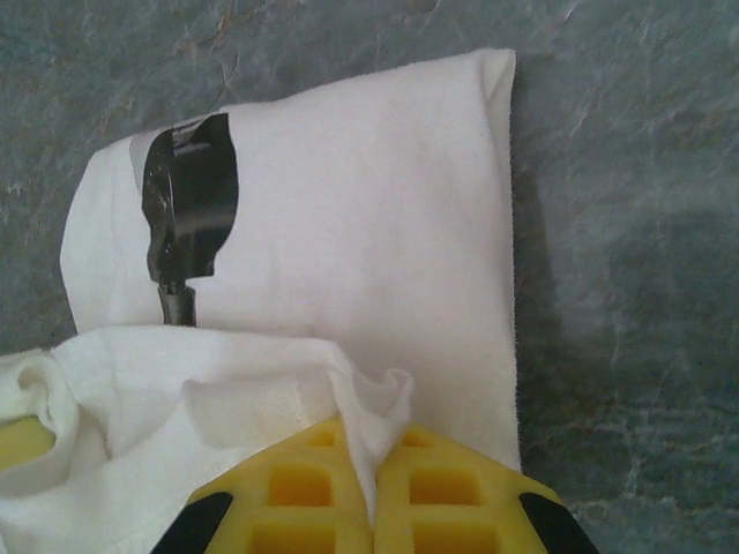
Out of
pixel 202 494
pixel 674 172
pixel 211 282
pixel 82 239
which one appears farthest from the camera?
pixel 82 239

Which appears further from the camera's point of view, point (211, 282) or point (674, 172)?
point (211, 282)

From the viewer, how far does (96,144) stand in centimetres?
22.6

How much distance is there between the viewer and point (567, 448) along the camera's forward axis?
0.363 feet

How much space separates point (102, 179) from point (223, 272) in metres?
0.082

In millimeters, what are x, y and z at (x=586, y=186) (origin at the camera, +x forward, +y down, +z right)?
(108, -21, 51)

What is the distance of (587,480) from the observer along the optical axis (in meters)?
0.108

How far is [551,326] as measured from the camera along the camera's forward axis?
0.112m

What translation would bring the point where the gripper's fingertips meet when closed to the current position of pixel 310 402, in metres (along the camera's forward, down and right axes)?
(0.008, -0.006, -0.015)

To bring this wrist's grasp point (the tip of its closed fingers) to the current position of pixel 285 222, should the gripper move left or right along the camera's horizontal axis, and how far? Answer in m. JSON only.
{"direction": "left", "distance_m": 0.025}

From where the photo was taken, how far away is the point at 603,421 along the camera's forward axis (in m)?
0.106

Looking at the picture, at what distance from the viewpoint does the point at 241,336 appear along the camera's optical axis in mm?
124

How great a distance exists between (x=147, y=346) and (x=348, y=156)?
93 millimetres

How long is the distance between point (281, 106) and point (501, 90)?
0.061 metres

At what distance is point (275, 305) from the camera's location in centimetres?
12.7

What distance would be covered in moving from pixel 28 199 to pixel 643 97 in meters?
0.315

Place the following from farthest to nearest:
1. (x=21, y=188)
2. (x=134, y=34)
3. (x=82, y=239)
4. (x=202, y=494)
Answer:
(x=21, y=188) → (x=134, y=34) → (x=82, y=239) → (x=202, y=494)

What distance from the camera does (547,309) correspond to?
0.370 feet

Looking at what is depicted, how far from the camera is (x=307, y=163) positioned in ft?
0.399

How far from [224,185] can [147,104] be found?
10.3 centimetres

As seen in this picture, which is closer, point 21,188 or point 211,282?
point 211,282

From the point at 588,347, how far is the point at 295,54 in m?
0.131

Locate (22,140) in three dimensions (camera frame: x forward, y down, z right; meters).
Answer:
(0.270, -0.080, -0.213)

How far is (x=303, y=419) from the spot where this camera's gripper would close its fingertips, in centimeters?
1.9

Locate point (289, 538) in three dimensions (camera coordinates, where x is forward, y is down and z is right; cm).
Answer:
(5.9, 3.5, -1.1)

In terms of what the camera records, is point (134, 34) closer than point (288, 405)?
No

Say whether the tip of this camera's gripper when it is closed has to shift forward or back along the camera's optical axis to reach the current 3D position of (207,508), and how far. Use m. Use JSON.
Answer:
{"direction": "back", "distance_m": 0.033}
